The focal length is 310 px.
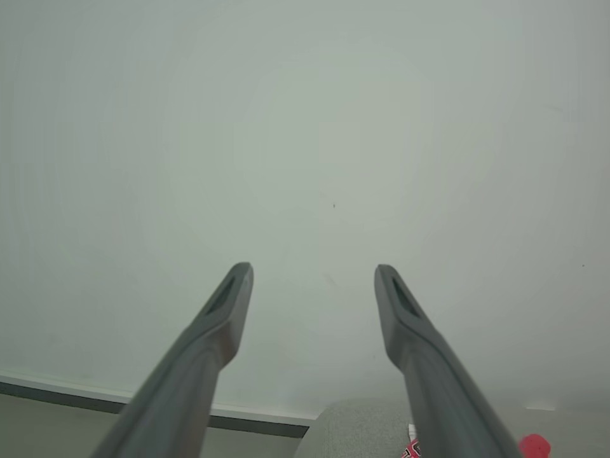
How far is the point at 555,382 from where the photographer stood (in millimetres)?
660

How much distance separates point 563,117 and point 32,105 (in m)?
1.018

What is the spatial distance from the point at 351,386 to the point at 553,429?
0.411 meters

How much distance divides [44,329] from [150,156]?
0.514m

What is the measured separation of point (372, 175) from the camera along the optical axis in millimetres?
604

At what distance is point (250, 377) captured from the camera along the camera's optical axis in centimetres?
72.2

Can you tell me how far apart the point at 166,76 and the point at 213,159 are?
0.168 metres

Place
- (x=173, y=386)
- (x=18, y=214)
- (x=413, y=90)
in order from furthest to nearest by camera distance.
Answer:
(x=18, y=214) > (x=413, y=90) > (x=173, y=386)

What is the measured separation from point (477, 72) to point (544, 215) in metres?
0.303

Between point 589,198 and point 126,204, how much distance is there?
930 millimetres

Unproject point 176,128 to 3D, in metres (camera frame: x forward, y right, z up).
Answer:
(0.617, -0.249, 0.192)

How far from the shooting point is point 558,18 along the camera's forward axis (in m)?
0.520

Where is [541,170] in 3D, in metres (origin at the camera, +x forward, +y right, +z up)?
(0.572, 0.447, 0.113)

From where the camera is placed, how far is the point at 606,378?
645mm

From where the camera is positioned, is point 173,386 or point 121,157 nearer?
point 173,386

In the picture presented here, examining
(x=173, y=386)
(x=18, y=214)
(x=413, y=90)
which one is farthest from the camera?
(x=18, y=214)

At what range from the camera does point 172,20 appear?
0.577 metres

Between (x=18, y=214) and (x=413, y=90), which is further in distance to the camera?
(x=18, y=214)

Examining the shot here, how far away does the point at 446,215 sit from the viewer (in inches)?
23.89

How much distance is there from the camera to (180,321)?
0.702m

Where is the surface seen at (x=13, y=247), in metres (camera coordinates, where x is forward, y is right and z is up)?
(0.697, -0.659, -0.042)

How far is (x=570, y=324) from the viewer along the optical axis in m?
0.628
